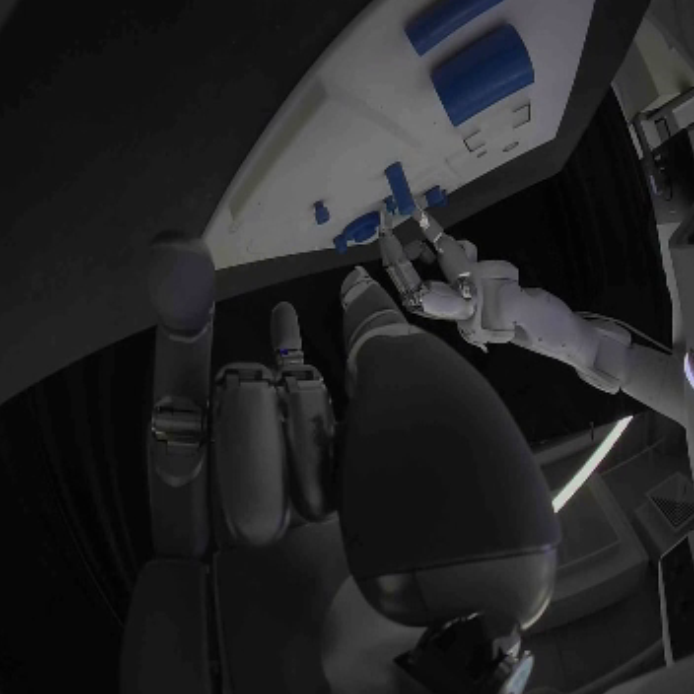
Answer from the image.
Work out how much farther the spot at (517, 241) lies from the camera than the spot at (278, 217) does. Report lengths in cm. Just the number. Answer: 93.5
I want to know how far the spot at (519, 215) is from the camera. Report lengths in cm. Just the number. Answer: 110.8
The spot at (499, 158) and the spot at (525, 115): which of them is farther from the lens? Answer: spot at (499, 158)
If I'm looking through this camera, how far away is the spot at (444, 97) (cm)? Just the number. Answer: 12.1
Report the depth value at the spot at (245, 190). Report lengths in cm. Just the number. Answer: 15.5
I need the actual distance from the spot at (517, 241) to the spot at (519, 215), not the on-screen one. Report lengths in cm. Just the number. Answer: 10.5
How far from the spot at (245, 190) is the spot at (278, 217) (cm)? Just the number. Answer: 5.3
